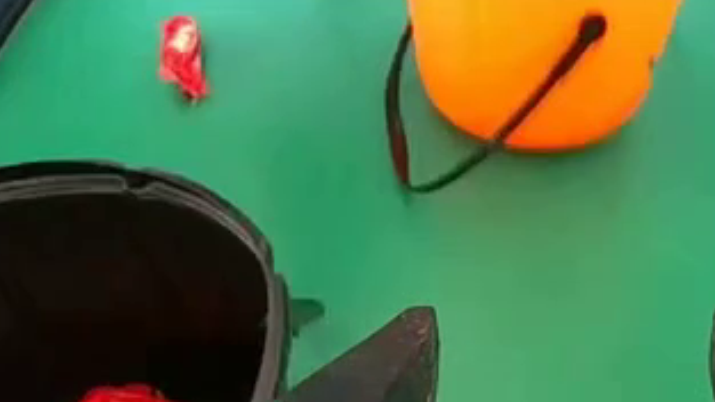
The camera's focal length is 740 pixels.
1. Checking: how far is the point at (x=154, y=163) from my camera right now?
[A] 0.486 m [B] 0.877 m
A
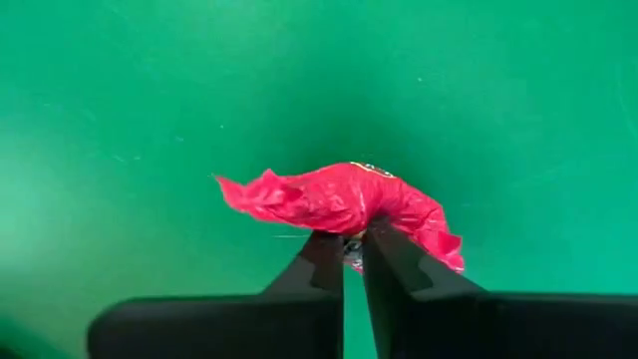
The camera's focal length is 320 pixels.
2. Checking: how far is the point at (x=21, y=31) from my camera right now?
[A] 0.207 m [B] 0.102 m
B
